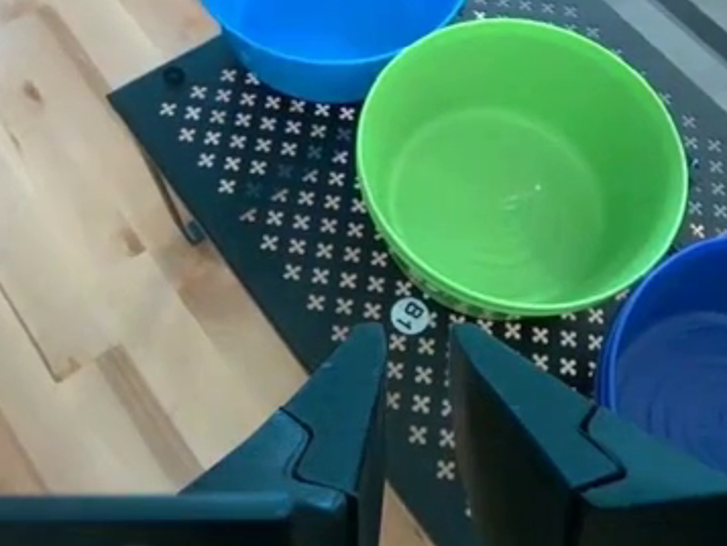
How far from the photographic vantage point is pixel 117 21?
0.497 m

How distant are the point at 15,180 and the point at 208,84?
221 mm

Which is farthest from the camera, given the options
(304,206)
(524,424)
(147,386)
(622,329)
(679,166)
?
(147,386)

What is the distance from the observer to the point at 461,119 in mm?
286

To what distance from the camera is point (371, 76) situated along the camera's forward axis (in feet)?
0.867

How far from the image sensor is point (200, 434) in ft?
1.285

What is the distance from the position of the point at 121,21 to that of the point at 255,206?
0.305 meters

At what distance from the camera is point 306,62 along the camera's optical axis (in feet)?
0.821

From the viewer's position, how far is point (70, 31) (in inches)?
19.31

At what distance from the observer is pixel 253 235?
0.274m

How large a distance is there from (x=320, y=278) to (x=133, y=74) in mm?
299

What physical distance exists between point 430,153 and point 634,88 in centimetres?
8.4

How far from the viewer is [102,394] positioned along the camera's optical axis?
0.397m

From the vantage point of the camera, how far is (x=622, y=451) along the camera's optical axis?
66mm

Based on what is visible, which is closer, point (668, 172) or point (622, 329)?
point (622, 329)

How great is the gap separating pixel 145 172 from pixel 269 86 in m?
0.186

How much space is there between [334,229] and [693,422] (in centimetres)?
15.5

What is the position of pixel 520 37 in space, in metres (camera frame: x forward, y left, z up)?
(0.259, -0.062, 0.093)

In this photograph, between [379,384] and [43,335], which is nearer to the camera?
[379,384]

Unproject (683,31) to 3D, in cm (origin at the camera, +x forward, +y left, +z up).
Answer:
(162.2, -80.1, 60.5)

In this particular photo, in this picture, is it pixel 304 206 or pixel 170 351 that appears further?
pixel 170 351

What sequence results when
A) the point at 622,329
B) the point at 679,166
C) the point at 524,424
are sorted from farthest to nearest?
the point at 679,166 > the point at 622,329 > the point at 524,424

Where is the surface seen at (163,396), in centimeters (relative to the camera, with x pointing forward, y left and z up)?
(39.9, 11.9, -7.3)
